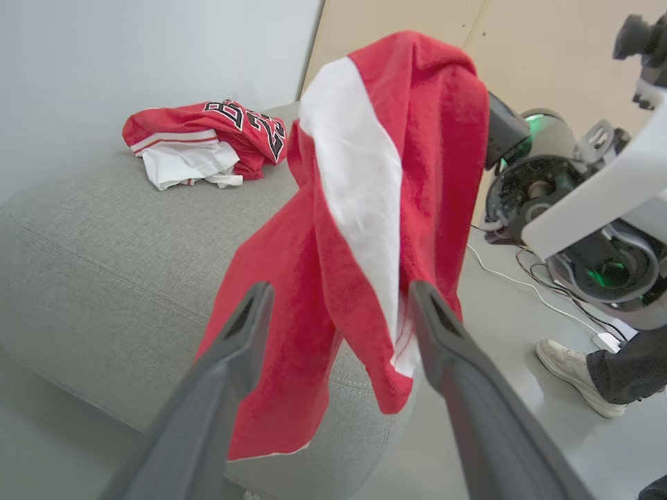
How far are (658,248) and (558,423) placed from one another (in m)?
0.88

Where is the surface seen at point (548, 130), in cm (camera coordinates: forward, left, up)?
(17.8, -11.3, 6.3)

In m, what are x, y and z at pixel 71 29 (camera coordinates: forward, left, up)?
(0.573, 0.450, 0.380)

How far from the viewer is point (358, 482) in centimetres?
35.5

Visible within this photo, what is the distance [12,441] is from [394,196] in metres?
0.65

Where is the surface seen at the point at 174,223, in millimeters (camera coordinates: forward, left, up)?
(399, 187, 32)

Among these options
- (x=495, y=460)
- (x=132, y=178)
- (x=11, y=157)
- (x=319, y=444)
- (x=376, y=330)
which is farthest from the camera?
(x=11, y=157)

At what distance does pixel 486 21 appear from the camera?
1.24m

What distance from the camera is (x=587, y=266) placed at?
0.541 ft

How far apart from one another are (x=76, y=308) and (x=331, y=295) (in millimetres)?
341

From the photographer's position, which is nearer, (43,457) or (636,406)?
(43,457)

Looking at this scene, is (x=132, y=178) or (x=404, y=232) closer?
(x=404, y=232)

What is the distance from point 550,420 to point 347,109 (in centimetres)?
96.9

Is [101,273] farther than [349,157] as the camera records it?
Yes

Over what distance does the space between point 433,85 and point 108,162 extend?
1.557 feet

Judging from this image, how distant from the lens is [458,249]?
0.559 ft

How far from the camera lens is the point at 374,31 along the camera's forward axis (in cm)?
132.7

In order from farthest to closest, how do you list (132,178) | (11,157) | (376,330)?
1. (11,157)
2. (132,178)
3. (376,330)

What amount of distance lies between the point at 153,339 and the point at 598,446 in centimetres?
101.2

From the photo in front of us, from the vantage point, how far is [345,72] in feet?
0.52

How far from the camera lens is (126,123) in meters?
0.49

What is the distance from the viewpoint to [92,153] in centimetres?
71.6

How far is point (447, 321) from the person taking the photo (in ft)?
0.28
